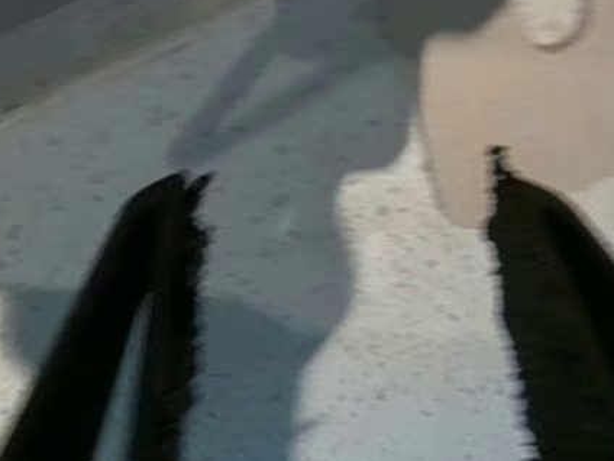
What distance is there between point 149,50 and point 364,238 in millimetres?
86

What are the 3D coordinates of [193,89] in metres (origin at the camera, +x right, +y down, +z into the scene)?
(-0.028, -0.034, 0.224)

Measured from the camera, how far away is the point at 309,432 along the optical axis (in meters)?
0.32

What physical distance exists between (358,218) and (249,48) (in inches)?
2.50

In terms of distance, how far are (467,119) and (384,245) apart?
0.04m

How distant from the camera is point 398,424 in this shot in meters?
0.33

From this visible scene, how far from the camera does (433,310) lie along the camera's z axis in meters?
0.29

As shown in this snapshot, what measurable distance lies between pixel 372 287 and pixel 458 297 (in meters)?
0.03

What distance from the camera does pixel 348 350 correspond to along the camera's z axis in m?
0.29

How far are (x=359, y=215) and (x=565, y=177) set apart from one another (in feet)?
0.20

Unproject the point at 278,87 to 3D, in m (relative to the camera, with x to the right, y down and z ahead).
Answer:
(-0.007, -0.035, 0.230)

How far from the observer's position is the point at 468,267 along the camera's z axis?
28.7 centimetres

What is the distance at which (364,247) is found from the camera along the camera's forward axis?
0.27m

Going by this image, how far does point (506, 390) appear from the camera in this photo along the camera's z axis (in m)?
0.33

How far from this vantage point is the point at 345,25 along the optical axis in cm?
22.5

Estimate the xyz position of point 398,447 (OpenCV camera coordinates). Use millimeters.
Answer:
(32, 77, 334)

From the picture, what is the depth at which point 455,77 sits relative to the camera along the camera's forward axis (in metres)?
0.24

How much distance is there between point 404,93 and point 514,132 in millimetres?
35
